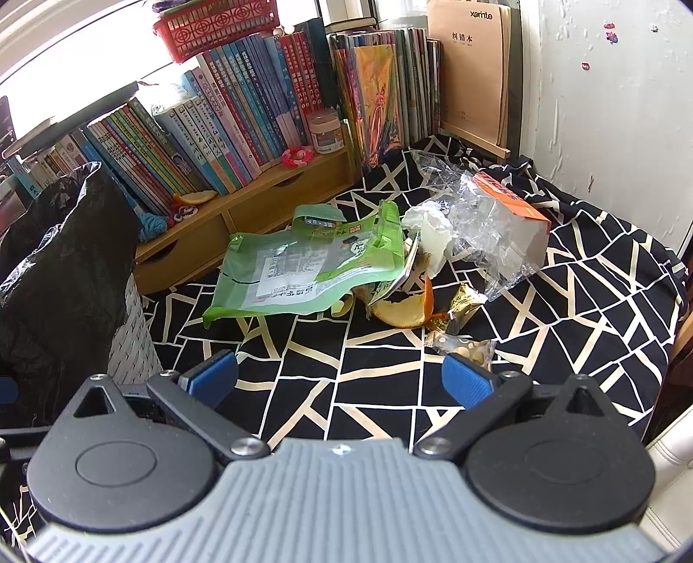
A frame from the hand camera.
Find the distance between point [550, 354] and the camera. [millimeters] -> About 276 millimeters from the camera.
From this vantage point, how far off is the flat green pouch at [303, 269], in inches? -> About 16.8 inches from the camera.
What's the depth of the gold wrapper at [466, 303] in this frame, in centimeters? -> Approximately 32.0 centimeters.
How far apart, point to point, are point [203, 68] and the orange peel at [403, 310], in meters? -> The distance is about 0.425 meters.
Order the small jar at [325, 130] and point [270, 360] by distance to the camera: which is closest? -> Going with point [270, 360].
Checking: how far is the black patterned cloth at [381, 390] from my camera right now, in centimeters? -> The camera is 29.4 centimeters from the black patterned cloth at [381, 390].
